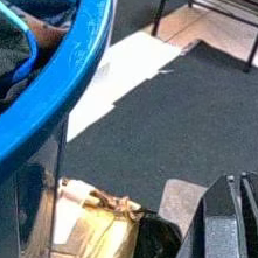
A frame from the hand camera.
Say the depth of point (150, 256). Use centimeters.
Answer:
51.4 cm.
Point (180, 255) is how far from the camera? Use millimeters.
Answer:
84 mm.
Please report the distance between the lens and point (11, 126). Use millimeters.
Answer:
166 mm.
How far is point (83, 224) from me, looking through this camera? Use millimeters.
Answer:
465 mm.
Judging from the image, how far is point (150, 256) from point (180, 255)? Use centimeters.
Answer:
44.5 cm.
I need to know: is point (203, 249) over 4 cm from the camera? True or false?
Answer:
True.
